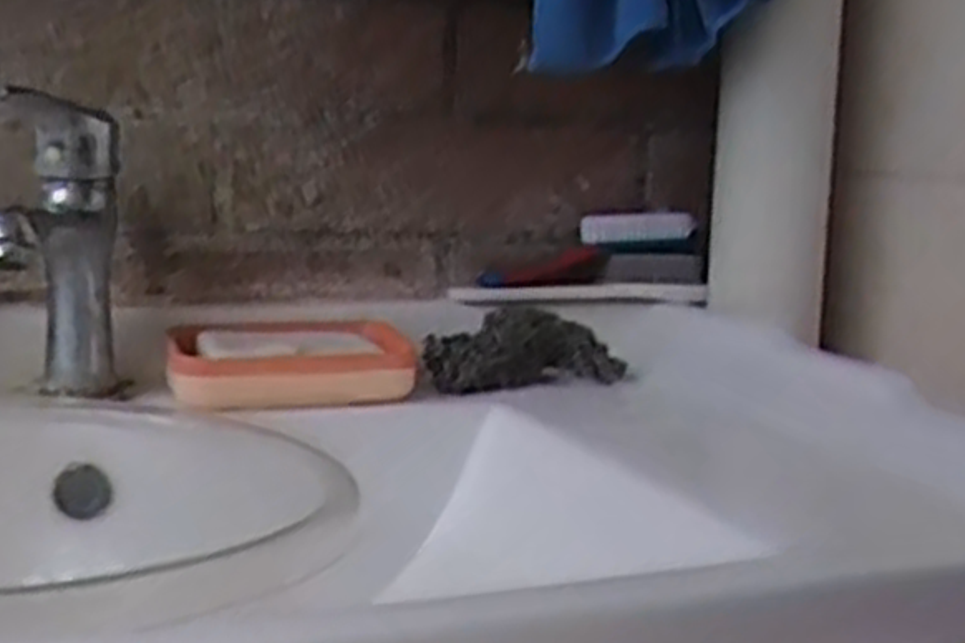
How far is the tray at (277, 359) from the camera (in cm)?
71.5
